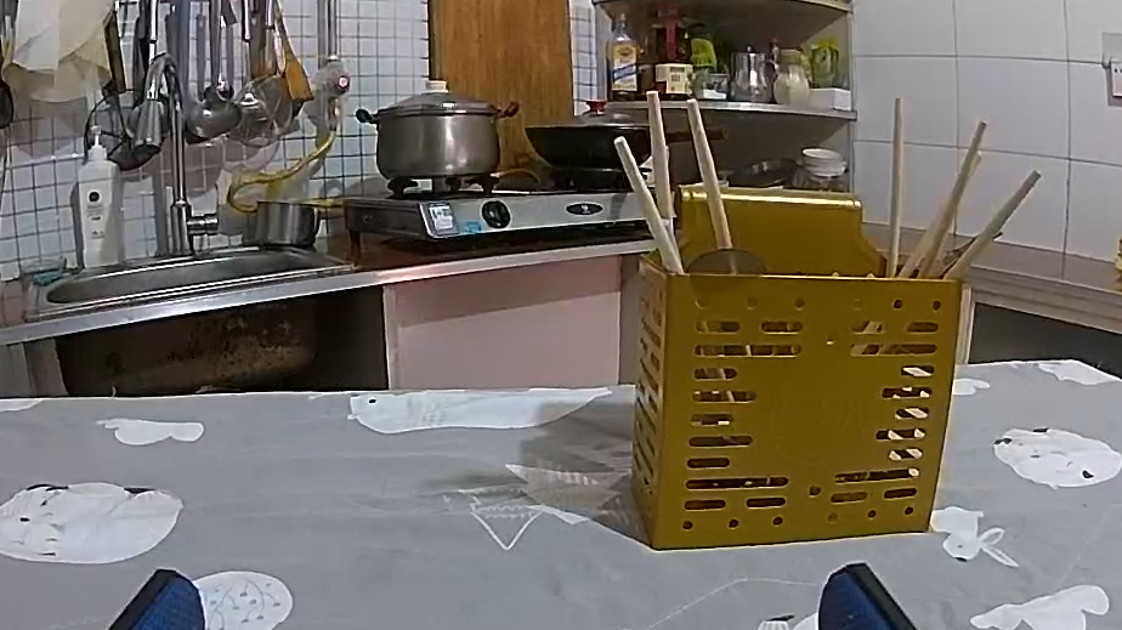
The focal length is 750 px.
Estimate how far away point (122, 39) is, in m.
1.272
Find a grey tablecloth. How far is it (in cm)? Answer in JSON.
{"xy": [386, 566], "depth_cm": 32.7}
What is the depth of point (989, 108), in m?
1.569
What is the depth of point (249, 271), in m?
1.227
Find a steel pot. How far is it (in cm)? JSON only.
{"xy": [441, 141], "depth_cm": 137.1}
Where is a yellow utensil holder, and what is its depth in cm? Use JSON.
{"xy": [793, 420], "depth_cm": 32.6}
